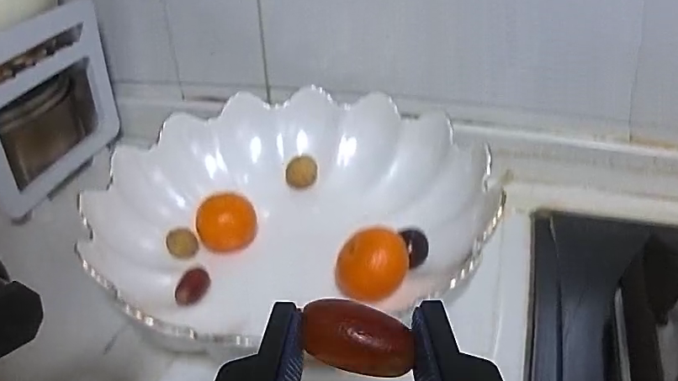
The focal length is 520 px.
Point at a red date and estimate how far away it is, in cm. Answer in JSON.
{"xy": [357, 340], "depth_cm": 11.8}
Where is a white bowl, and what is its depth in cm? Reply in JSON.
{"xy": [147, 187], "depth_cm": 37.9}
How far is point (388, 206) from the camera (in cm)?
40.8
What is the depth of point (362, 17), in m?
0.433
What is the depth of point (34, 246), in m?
0.388
